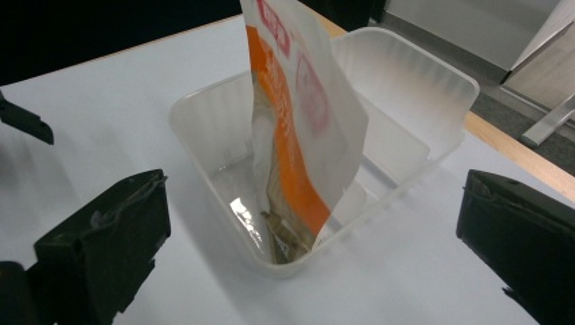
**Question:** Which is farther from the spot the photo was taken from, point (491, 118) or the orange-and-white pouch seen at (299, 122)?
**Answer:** point (491, 118)

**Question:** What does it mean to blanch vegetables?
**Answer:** Boil briefly, then cool in ice water

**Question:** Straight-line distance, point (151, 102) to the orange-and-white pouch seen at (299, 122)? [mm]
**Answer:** 278 millimetres

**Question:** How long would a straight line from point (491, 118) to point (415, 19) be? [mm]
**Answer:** 693 millimetres

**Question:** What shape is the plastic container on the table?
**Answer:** Rectangular with rounded corners

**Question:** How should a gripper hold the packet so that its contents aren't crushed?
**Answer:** Gently, near its top edge

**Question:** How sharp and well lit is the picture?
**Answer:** It is a little soft and grainy, with dim, uneven light and some glare on the plastic.

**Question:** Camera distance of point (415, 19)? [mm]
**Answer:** 1621 millimetres

